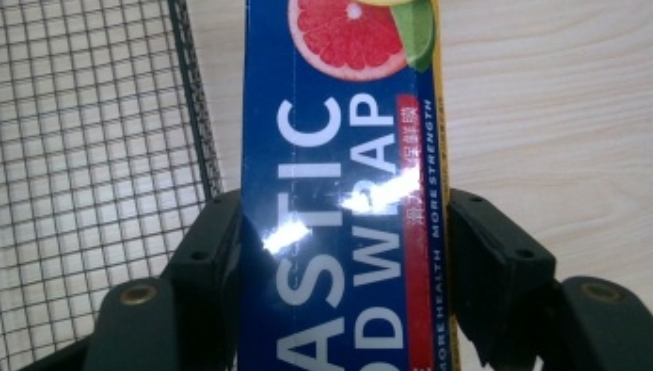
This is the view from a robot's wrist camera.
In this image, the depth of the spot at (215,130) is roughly 26.9 centimetres.
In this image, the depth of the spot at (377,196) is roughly 9.0 centimetres.
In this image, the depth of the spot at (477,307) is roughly 8.1 centimetres.
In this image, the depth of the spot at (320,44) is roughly 9.8 centimetres.
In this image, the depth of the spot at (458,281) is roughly 8.8 centimetres.
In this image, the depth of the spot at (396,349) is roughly 8.3 centimetres.
